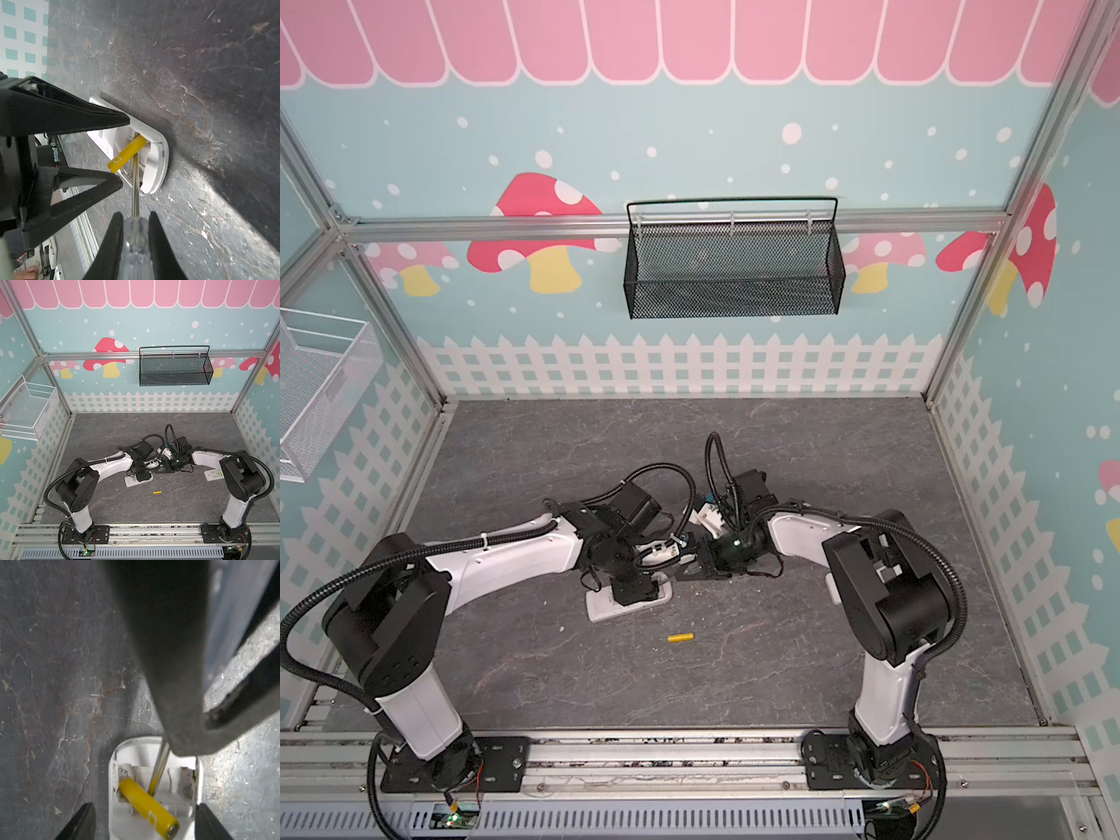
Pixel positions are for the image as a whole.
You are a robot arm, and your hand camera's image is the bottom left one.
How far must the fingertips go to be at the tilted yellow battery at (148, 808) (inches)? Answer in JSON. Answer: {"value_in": 0.2}
